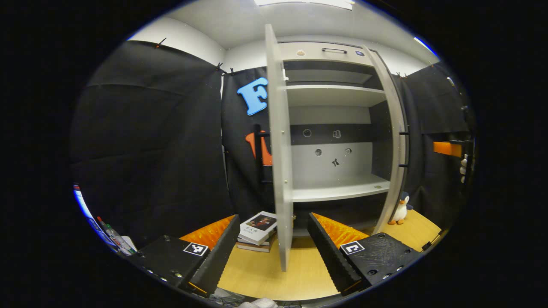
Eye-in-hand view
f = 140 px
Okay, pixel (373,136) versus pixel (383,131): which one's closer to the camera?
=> pixel (383,131)
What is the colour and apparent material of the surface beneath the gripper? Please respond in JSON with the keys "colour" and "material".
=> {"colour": "light brown", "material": "wood"}
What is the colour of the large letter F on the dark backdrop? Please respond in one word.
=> Blue
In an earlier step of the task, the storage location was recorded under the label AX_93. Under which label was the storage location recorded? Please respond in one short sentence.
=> The storage location was recorded under the label AX_93.
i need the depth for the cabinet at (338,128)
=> roughly 0.65 metres
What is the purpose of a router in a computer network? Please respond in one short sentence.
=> A router forwards data between different networks.
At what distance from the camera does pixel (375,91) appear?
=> roughly 0.37 metres
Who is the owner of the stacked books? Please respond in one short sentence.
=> The owner of the books cannot be determined from the photo.
